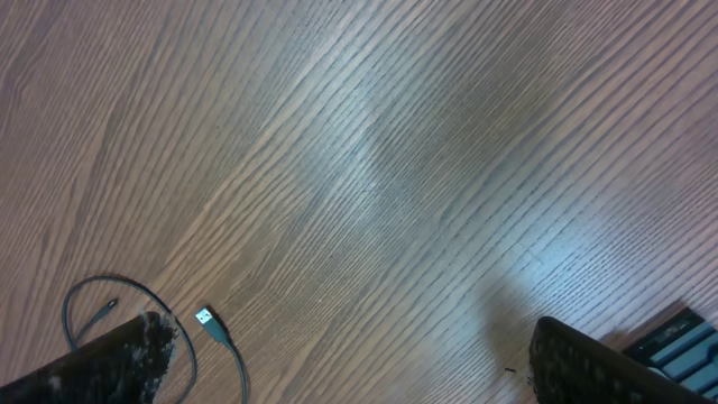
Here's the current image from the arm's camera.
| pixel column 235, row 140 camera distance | 324 mm |
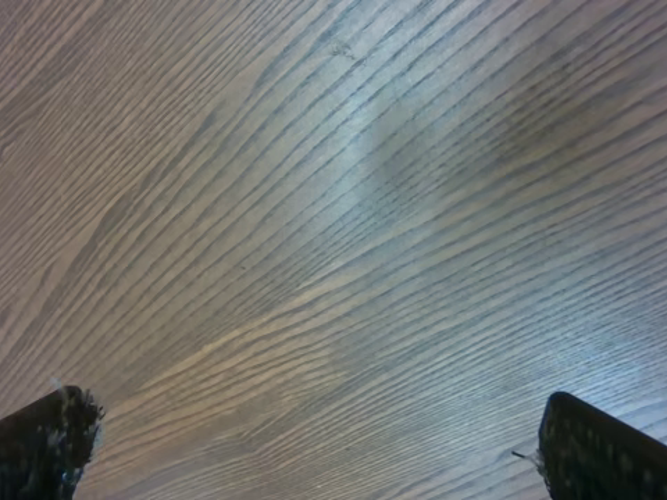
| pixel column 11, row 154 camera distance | 319 mm |
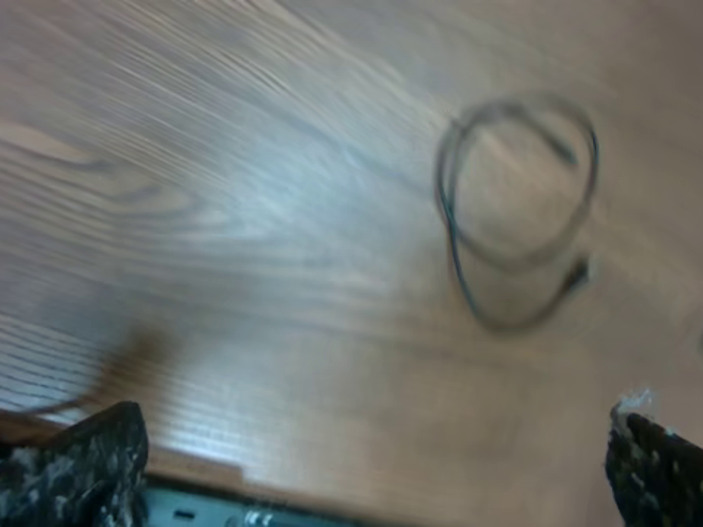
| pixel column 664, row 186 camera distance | 493 mm |
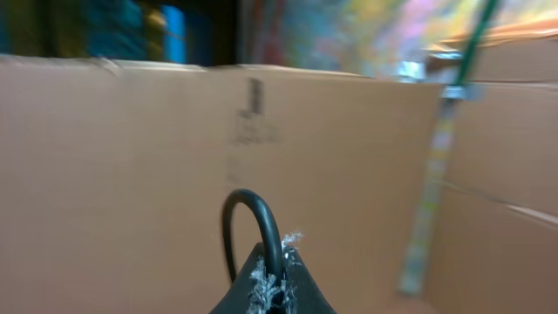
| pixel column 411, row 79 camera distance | 925 mm |
